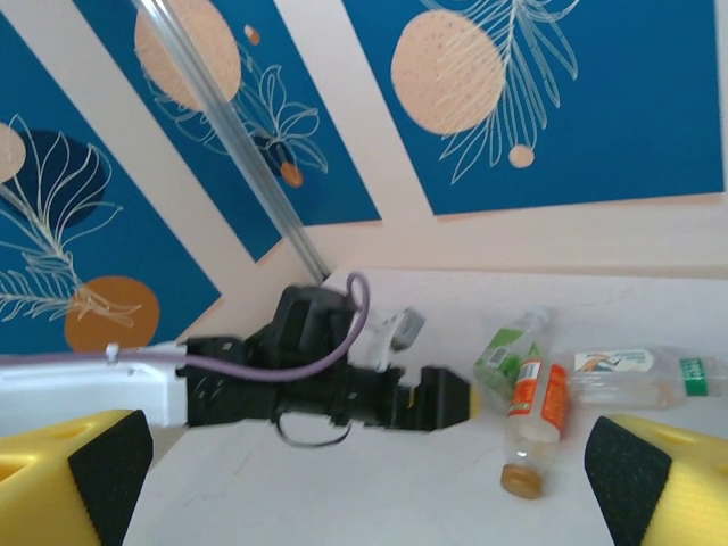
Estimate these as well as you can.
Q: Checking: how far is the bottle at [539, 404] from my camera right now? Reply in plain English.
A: Close to 0.496 m.
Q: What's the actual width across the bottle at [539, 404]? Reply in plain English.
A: Looks like 0.058 m.
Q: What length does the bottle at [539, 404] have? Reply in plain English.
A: I'd say 0.151 m.
